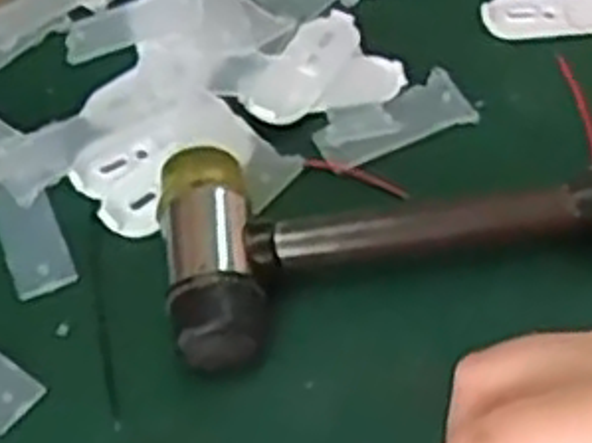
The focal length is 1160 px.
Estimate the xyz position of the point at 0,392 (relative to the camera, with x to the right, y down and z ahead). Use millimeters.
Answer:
(-75, 44, 306)

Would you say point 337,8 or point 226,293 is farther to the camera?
point 337,8

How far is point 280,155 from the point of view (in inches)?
13.31

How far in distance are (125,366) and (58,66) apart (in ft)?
0.369

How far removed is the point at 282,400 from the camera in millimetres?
299

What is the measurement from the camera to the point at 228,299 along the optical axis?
0.954 feet

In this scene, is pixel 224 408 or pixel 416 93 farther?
pixel 416 93

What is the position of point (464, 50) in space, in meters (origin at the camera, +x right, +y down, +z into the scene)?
(0.053, -0.054, 0.362)

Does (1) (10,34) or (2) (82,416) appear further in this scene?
(1) (10,34)

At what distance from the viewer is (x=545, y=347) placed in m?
0.255

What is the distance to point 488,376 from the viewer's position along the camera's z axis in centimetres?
25.5

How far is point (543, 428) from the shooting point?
235mm

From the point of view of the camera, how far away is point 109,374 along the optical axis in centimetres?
30.8

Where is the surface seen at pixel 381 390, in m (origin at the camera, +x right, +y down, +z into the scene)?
(0.022, 0.044, 0.302)

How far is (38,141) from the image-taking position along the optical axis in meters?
0.347

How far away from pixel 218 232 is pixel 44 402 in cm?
6.2

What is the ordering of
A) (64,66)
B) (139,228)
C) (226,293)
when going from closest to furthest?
(226,293), (139,228), (64,66)

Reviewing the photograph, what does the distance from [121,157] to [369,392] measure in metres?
0.105

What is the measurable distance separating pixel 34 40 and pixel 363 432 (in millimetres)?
168

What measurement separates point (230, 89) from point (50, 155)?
2.20 inches

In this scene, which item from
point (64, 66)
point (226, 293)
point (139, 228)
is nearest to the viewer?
point (226, 293)

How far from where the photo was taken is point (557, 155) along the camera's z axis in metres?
0.340

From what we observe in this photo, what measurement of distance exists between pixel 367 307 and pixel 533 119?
3.33 inches
